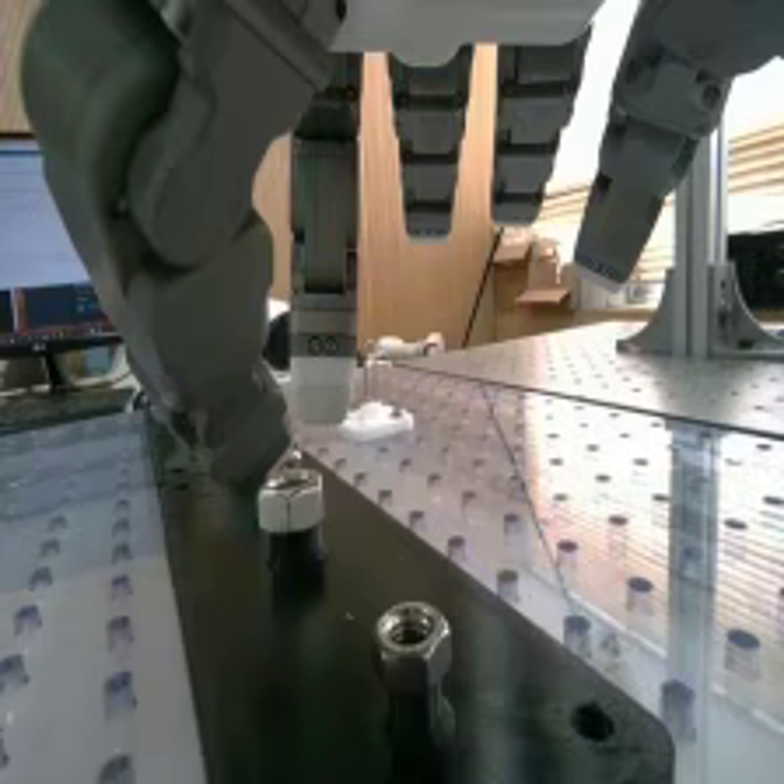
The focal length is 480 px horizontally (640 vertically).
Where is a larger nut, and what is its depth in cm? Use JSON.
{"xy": [414, 642], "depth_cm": 8.6}
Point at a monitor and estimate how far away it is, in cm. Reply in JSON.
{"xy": [50, 302], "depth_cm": 91.1}
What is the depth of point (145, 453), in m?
0.299
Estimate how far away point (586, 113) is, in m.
2.991
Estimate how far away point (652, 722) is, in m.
0.081
